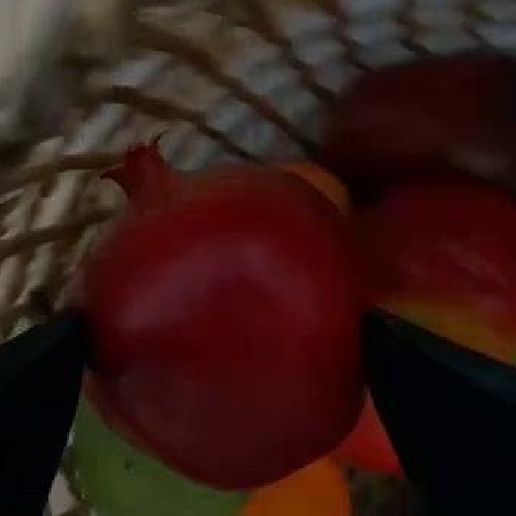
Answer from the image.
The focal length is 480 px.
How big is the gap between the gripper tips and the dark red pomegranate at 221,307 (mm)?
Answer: The dark red pomegranate at 221,307 is 13 mm away.
